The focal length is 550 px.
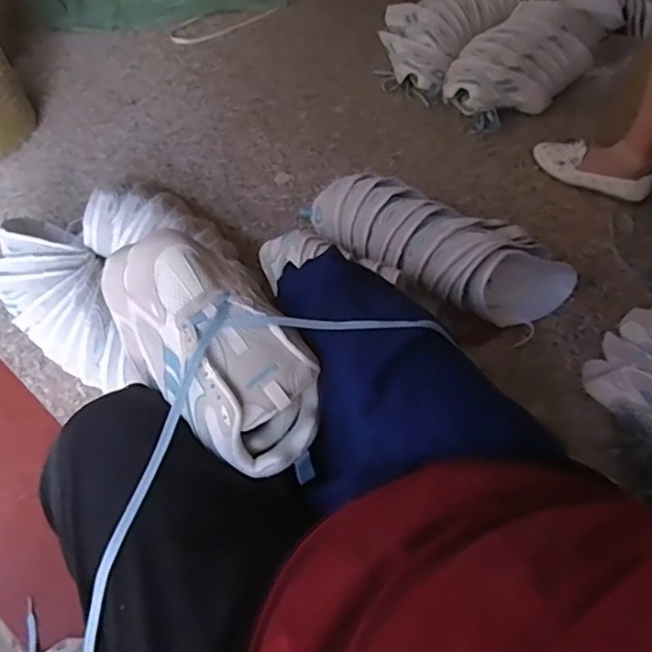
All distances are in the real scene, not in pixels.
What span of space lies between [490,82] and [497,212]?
29.2 cm

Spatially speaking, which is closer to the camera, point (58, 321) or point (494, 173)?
point (58, 321)

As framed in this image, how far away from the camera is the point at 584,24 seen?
4.074 feet

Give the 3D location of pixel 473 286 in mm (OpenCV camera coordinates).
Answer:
(252, -68, 934)

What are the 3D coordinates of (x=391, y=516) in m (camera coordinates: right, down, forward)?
(0.043, 0.126, 0.372)

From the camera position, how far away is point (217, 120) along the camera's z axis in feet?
3.960

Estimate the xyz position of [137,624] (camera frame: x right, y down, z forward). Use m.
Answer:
(-0.130, 0.204, 0.387)

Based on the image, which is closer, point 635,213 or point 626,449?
point 626,449

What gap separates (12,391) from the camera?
36.08 inches

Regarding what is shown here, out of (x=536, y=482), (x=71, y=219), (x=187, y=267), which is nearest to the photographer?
(x=536, y=482)

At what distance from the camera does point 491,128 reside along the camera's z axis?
119.5 centimetres

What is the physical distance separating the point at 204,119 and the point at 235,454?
0.964 meters

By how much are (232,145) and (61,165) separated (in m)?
0.357

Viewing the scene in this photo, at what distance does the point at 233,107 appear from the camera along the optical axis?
4.046 ft

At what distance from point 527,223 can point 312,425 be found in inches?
31.77

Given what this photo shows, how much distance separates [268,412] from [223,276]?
0.137 m

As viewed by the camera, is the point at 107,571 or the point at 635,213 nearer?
the point at 107,571

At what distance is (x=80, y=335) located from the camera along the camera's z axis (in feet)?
2.724

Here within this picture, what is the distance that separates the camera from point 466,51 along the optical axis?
1.155 meters

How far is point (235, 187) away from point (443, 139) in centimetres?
47.7

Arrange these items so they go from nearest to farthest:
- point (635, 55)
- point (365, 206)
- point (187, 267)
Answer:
point (187, 267), point (365, 206), point (635, 55)

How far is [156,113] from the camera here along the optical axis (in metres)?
1.211

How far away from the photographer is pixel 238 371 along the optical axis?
1.473ft
